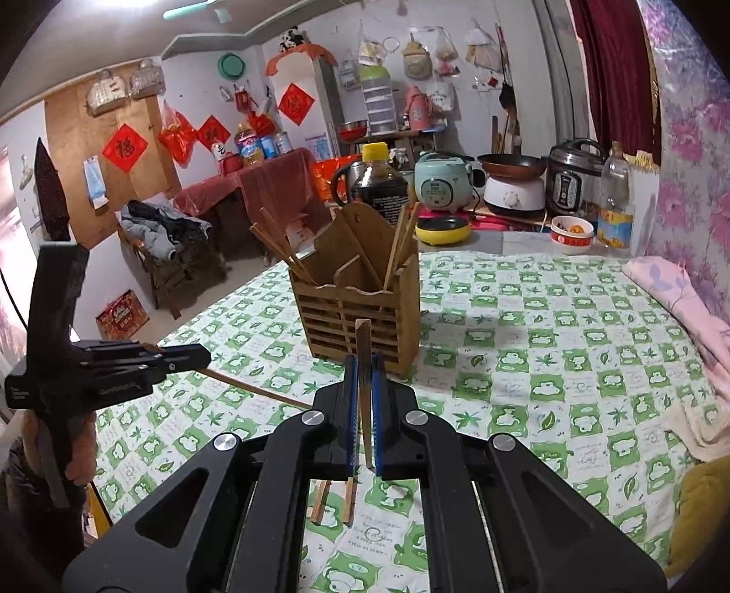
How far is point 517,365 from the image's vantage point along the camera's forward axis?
308mm

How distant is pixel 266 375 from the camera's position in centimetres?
36.3

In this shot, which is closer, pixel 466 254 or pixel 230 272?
pixel 466 254

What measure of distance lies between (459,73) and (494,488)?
2616 mm

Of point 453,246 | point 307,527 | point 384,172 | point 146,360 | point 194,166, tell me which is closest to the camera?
point 146,360

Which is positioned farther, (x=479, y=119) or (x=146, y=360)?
(x=479, y=119)

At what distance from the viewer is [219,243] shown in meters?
2.273

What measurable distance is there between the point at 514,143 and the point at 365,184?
2.163 m

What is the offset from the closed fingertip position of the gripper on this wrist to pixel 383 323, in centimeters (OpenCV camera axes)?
(1.8, -0.1, 18.0)

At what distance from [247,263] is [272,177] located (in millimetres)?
779

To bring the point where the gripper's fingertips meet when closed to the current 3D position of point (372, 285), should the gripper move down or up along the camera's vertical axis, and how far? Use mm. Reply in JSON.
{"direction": "up", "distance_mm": 44}

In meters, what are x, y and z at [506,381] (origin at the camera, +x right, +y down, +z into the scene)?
(0.167, 0.106, 0.291)

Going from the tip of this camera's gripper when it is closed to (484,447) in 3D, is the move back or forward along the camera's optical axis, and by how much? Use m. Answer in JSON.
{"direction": "back", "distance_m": 0.065}

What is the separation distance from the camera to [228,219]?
2.280m

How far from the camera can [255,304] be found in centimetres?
55.6

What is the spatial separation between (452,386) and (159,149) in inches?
107.98

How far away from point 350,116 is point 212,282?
1988 mm

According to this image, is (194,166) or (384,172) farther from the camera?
(194,166)

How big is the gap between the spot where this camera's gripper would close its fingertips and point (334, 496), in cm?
17.0

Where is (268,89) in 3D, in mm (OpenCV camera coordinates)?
(-1082, -2265, 2402)

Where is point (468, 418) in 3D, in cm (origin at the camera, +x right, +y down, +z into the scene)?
(10.8, 13.3, 25.9)

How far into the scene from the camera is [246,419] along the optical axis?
29.4cm

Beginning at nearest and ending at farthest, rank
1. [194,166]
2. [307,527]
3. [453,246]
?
[307,527]
[453,246]
[194,166]

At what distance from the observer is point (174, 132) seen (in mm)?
1750

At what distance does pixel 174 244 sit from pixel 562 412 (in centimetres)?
203.5

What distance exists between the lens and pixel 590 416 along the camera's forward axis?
209mm

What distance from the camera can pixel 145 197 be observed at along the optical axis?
1.732 metres
